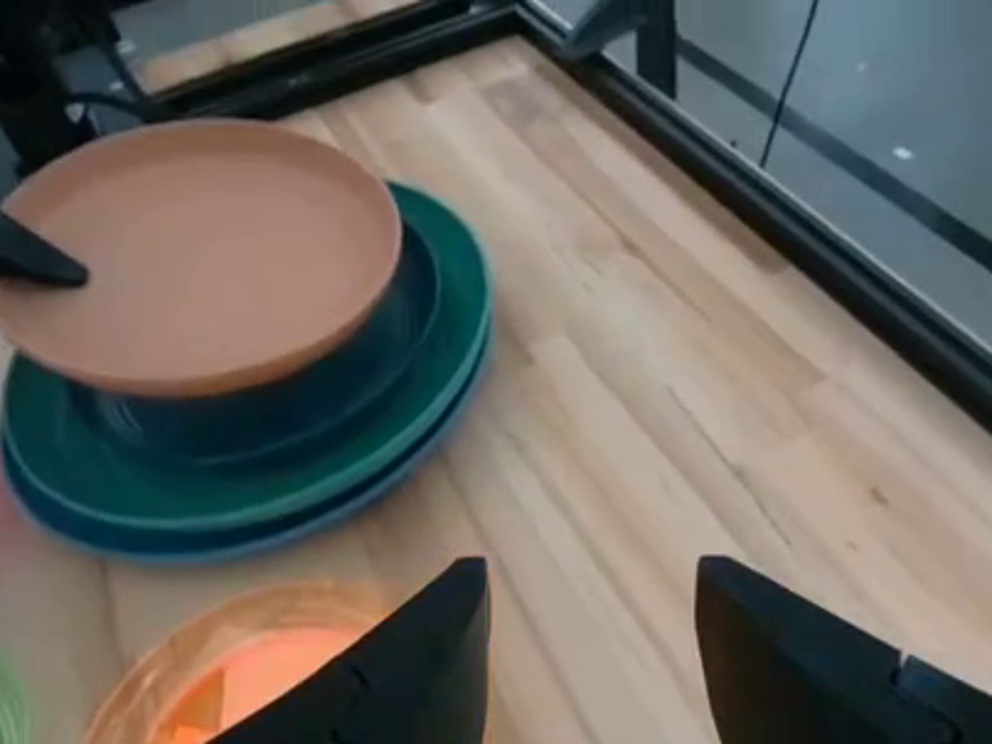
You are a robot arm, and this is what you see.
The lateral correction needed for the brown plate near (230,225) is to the left.
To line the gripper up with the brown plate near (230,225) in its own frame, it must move 1.8 cm up.
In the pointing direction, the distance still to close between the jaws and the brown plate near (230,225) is 32.9 cm.
